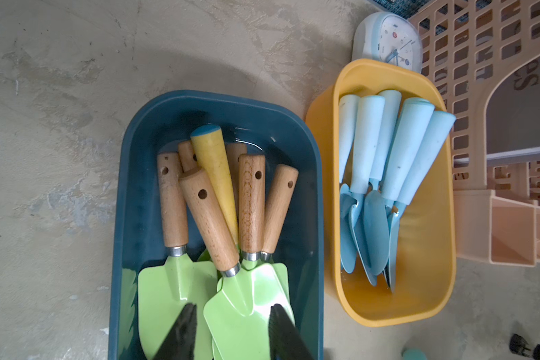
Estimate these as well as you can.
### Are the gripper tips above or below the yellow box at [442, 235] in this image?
Below.

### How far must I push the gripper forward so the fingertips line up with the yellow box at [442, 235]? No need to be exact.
14 centimeters.

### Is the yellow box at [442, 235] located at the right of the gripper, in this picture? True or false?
True.

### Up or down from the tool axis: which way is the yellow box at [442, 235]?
Down.

